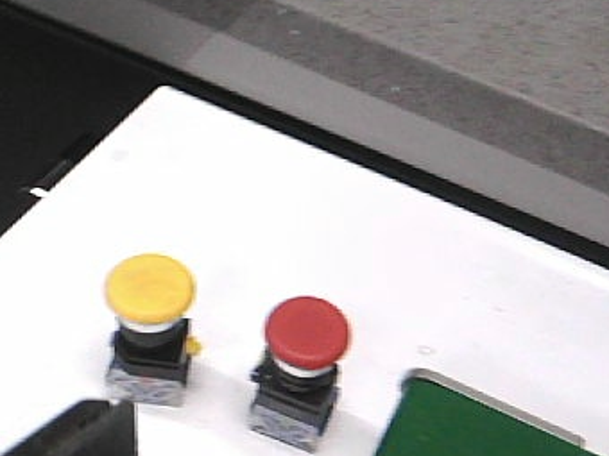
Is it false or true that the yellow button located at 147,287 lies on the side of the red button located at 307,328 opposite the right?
true
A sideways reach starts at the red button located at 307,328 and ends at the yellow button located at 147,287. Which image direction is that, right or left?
left
